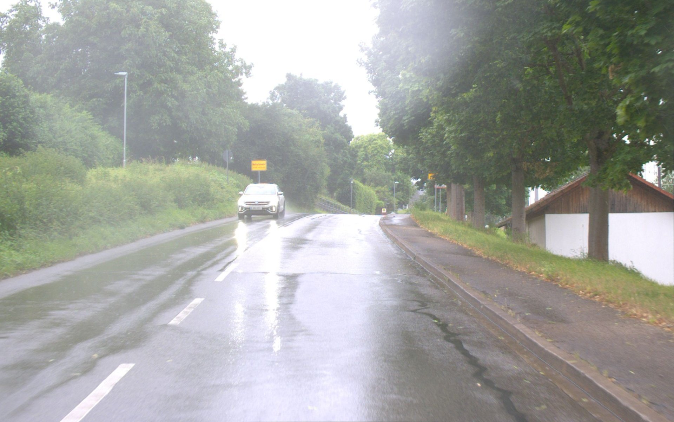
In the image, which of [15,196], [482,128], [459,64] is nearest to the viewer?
[15,196]

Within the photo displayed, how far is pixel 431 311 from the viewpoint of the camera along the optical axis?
15316mm

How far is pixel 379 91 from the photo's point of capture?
174ft

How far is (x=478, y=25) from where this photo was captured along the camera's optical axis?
2255 centimetres

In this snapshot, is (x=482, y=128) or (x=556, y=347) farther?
(x=482, y=128)

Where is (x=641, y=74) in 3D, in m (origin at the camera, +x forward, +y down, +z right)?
(14.43, -1.58, 3.68)

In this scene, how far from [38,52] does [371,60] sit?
2613cm

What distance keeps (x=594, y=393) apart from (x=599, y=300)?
629cm

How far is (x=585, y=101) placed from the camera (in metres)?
23.2

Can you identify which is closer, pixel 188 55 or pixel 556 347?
pixel 556 347

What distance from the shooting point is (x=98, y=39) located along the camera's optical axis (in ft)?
233

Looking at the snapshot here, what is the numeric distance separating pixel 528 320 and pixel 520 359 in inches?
92.0

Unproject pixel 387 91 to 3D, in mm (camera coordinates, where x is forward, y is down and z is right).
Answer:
(52794, -5023, 2286)

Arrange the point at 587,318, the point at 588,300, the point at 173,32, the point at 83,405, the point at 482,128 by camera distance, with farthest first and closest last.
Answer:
the point at 173,32
the point at 482,128
the point at 588,300
the point at 587,318
the point at 83,405

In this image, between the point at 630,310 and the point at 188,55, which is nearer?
the point at 630,310

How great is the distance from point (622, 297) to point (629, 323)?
180 cm

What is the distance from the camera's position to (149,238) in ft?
107

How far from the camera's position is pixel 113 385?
9069 millimetres

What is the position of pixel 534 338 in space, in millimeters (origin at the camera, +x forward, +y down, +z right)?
(11976, 1297, 1983)

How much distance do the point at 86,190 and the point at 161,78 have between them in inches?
1553

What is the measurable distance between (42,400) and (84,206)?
20912 millimetres

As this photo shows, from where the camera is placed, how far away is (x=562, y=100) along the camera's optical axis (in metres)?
27.6

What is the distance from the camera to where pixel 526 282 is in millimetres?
17966
